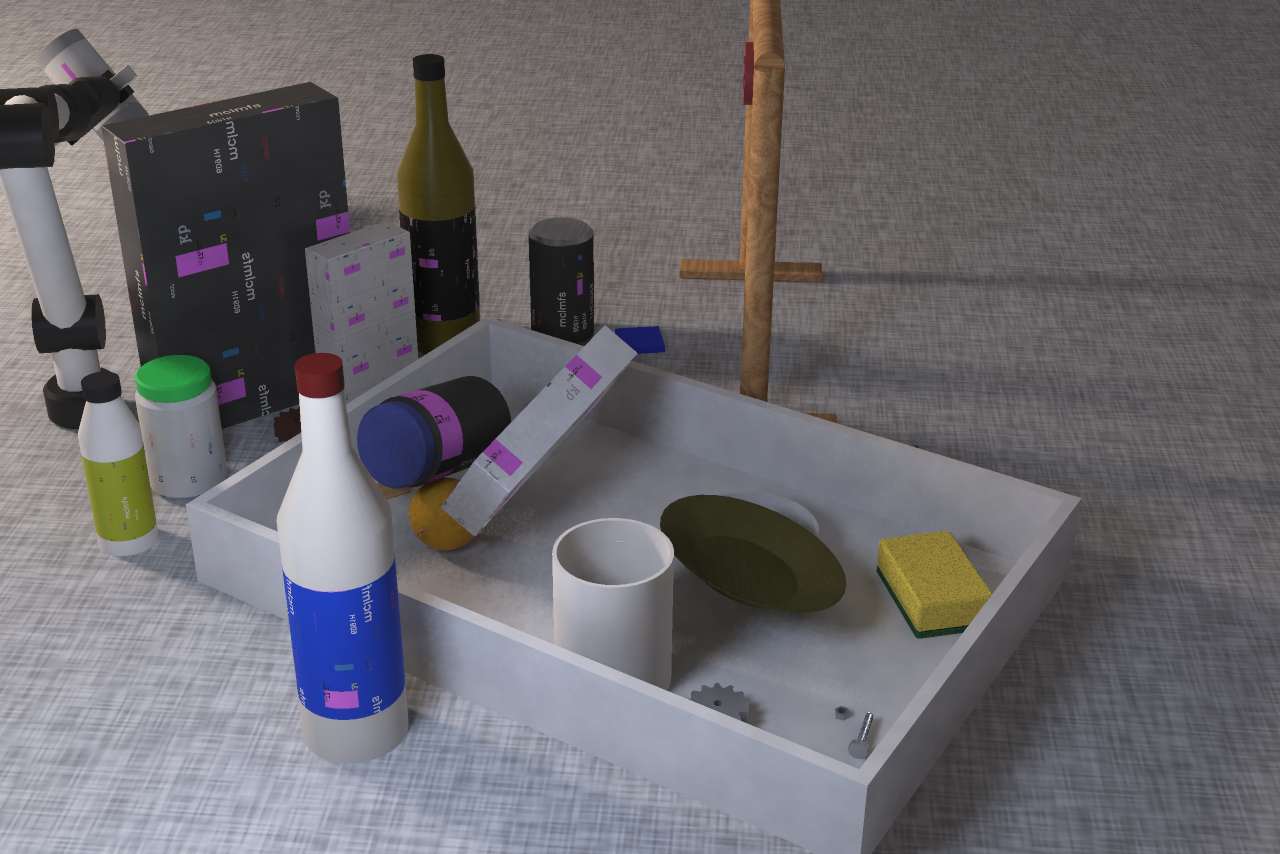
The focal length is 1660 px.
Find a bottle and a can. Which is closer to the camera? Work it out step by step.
Bottle: at (115, 469), depth ≈ 135.2 cm
Can: at (562, 279), depth ≈ 168.0 cm
Depths: 135.2 < 168.0
Closer: bottle
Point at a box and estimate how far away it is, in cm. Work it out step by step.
Position in the image: (537, 431)
Edges: (455, 519), (620, 339)
Apparent size = √((620 − 455)² + (519 − 339)²) = 244 px
Actual size ≈ 21.0 cm
Distance from the camera = focal length × actual size / apparent size = 1660 × 21.0 / 244 = 142.9 cm
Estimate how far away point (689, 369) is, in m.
1.686
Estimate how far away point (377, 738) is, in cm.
117.3
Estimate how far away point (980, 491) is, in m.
1.381
